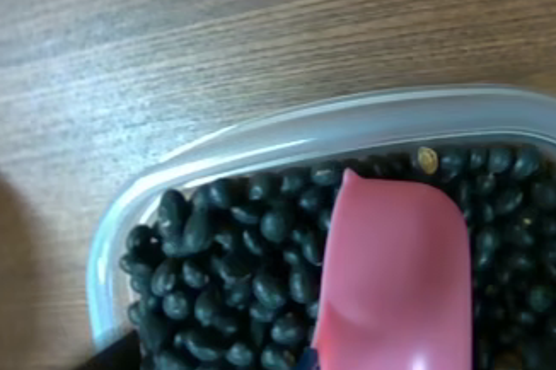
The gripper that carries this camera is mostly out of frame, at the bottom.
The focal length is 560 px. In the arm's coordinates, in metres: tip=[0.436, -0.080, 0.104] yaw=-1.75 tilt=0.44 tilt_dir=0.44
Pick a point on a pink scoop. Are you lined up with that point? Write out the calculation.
Pink scoop: at (394, 324)
Where the gripper would land: (391, 294)
Gap right in the image ≈ 0.001 m
Gap up in the image ≈ -0.007 m
Image right, in the arm's axes = (cos(yaw), sin(yaw)) = (cos(-1.75), sin(-1.75)) = (-0.178, -0.984)
Image up, in the arm's axes = (-sin(yaw), cos(yaw)) = (0.984, -0.178)
Move = gap right * image right + gap up * image up = 0.001 * (-0.178, -0.984) + (-0.007) * (0.984, -0.178) = (-0.007, 0.000) m
New position = tip + move = (0.436, -0.080) + (-0.007, 0.000) = (0.429, -0.080) m
Distance to move = sqrt((-0.007)^2 + 0.000^2) = 0.007 m
Lined up (within 0.02 m)? 0.007 < 0.02, so yes
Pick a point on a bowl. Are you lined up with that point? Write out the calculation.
Bowl: at (394, 120)
Where the gripper would land: (391, 294)
Gap right in the image ≈ -0.001 m
Gap up in the image ≈ 0.039 m
Image right, in the arm's axes = (cos(yaw), sin(yaw)) = (cos(-1.75), sin(-1.75)) = (-0.178, -0.984)
Image up, in the arm's axes = (-sin(yaw), cos(yaw)) = (0.984, -0.178)
Move = gap right * image right + gap up * image up = -0.001 * (-0.178, -0.984) + 0.039 * (0.984, -0.178) = (0.039, -0.006) m
New position = tip + move = (0.436, -0.080) + (0.039, -0.006) = (0.475, -0.086) m
Distance to move = sqrt(0.039^2 + (-0.006)^2) = 0.039 m
Lined up (within 0.02 m)? 0.039 >= 0.02, so no
